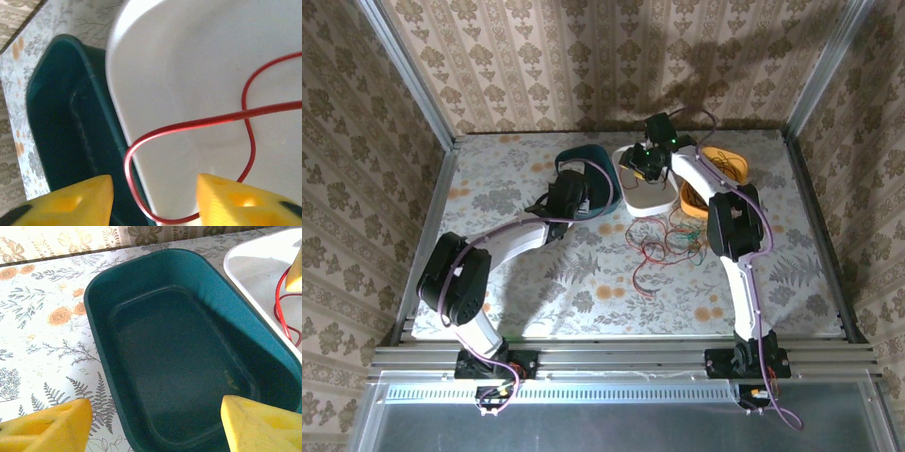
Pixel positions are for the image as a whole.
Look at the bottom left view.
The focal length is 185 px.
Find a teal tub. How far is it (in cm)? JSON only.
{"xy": [179, 367], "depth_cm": 23.3}
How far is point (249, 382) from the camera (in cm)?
21.5
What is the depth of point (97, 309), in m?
0.25
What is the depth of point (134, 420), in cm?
17.6
